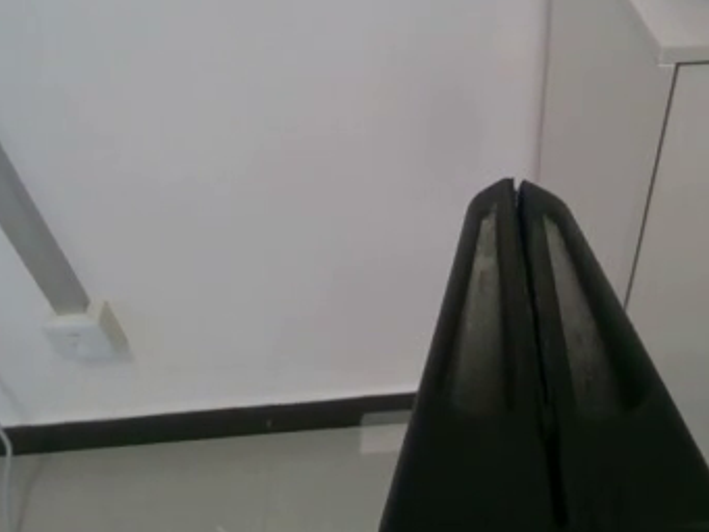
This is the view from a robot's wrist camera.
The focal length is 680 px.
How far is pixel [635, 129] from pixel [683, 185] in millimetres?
roughly 39 mm
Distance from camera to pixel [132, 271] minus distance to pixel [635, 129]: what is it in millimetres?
By about 409 mm.
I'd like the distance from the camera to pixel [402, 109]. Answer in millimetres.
598 mm from the camera.
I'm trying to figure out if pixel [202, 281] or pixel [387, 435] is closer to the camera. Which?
It looks like pixel [202, 281] is nearer.
